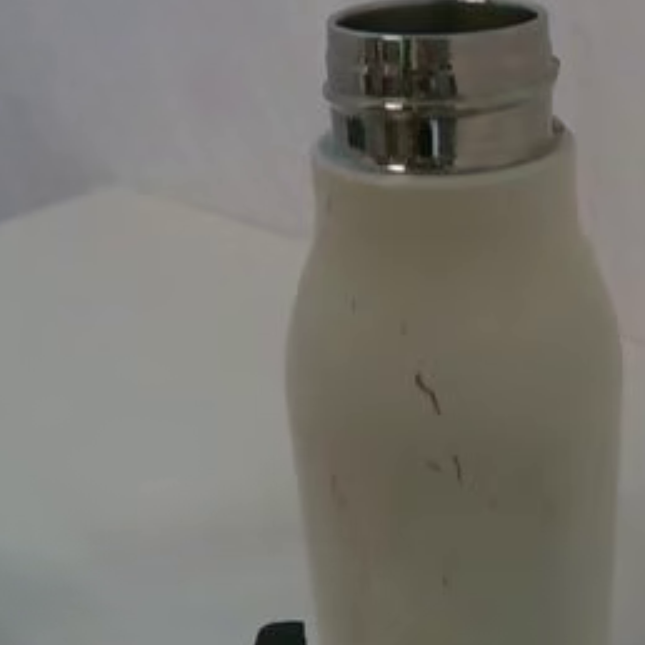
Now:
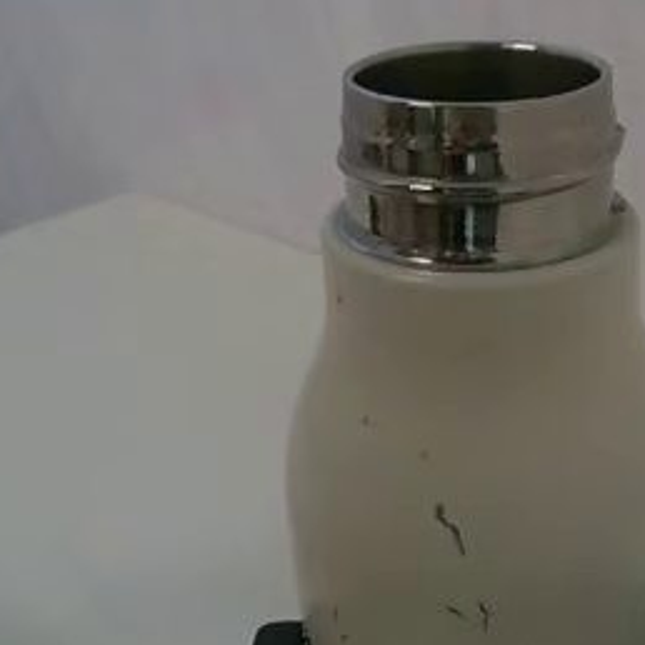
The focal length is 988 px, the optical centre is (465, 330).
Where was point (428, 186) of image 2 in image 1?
[399, 105]
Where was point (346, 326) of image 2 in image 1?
[333, 231]
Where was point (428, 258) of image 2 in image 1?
[401, 166]
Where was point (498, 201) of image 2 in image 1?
[456, 115]
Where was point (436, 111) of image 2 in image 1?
[404, 43]
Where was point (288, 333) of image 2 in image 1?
[270, 310]
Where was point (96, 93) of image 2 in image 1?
[76, 89]
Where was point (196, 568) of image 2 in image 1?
[191, 520]
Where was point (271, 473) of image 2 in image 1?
[258, 435]
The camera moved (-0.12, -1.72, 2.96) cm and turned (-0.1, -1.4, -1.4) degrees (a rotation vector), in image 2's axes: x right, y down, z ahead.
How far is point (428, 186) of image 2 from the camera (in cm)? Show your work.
Same point in image 1: (399, 105)
Lens distortion: small
Without the rotation = (399, 105) rotated by (0.1, 1.4, 1.4) degrees = (429, 102)
Parallax in y = 102 - 186 = -84 px
Pixels from centre = 102 - 330 = -228 px
Depth = (focal length × move down - pixels from centre × move ahead) / parallax = (988 × (-1.72) - (-228) × 2.96) / (-84) = (-1699.36 - (-674.88)) / (-84) = -1024.48 / (-84) = 12.2 cm
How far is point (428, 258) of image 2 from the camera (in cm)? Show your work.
Same point in image 1: (401, 166)
Lens distortion: small
Without the rotation = (401, 166) rotated by (0.1, 1.4, 1.4) degrees = (429, 163)
Parallax in y = 163 - 258 = -95 px
Pixels from centre = 163 - 330 = -167 px
Depth = (focal length × move down - pixels from centre × move ahead) / parallax = (988 × (-1.72) - (-167) × 2.96) / (-95) = (-1699.36 - (-494.32)) / (-95) = -1205.04 / (-95) = 12.7 cm
